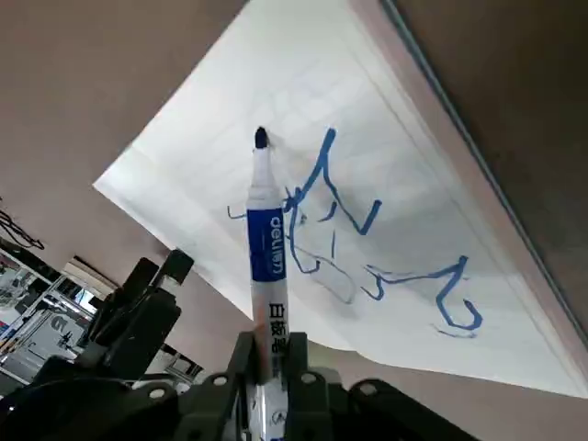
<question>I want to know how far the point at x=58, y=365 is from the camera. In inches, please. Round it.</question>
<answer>Roughly 10 inches.</answer>
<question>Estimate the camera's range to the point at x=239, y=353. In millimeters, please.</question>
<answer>Its depth is about 127 millimeters.</answer>
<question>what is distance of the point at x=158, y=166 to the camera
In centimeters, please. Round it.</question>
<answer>It's about 20 centimeters away.</answer>
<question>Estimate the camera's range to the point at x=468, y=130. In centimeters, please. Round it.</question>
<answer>I'd say 10 centimeters.</answer>
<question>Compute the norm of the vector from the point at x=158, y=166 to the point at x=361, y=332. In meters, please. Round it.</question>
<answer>Around 0.16 meters.</answer>
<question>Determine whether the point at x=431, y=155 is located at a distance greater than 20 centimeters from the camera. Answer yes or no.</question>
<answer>no</answer>
